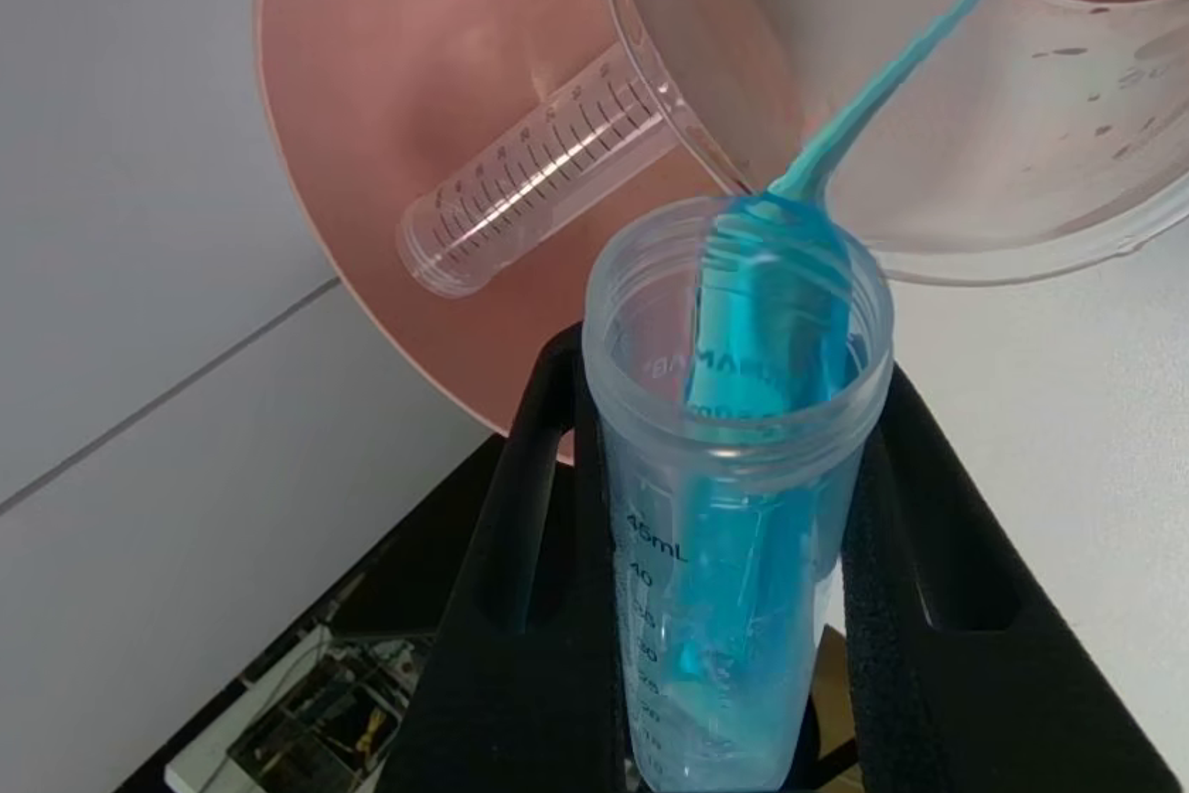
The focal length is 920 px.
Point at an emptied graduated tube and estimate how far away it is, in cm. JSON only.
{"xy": [596, 132], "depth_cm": 22.1}
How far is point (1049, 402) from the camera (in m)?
0.247
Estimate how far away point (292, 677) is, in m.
2.404
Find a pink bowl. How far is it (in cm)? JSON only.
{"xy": [432, 12], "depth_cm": 24.1}
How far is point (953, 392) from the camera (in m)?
0.265
